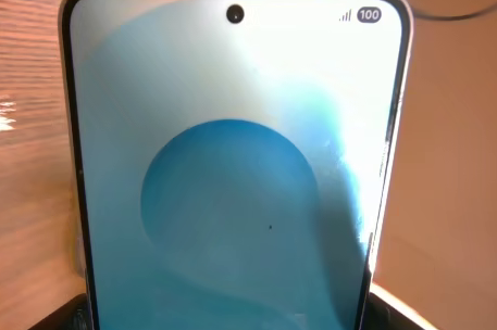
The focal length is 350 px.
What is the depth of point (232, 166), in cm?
8.0
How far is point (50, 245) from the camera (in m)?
0.249
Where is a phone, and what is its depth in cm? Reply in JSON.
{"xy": [233, 87], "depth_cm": 7.4}
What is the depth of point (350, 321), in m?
0.091
